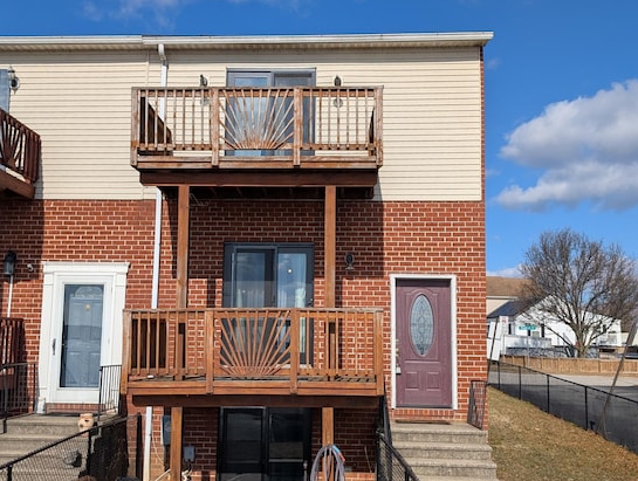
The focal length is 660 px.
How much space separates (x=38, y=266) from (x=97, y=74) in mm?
3520

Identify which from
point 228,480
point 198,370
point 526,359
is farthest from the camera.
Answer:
point 526,359

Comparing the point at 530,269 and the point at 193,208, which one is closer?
the point at 193,208

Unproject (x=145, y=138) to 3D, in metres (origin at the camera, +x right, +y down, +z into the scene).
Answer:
(-2.46, -1.45, 9.27)

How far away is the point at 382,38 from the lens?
11195mm

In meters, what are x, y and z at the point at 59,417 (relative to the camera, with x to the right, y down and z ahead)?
(-4.13, 2.81, 10.29)

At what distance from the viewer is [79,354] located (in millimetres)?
10887

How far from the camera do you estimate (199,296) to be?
10822 millimetres

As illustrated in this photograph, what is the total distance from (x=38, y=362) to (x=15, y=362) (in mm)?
341

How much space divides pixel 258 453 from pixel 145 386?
2791mm

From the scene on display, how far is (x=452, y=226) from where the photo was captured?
11.0 meters

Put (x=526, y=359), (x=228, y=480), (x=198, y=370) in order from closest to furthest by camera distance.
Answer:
(x=198, y=370), (x=228, y=480), (x=526, y=359)

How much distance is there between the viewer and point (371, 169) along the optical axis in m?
9.45

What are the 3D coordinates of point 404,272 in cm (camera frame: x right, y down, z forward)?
(141, 52, 1089)

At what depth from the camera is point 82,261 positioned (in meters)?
11.0

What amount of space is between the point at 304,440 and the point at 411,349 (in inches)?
89.5

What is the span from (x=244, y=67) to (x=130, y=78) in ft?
6.60

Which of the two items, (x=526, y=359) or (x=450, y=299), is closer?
(x=450, y=299)

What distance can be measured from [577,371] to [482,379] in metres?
30.7

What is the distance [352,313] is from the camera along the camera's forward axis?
28.7 ft

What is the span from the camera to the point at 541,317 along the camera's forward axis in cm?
5454

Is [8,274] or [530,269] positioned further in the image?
[530,269]

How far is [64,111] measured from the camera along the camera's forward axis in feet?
37.5
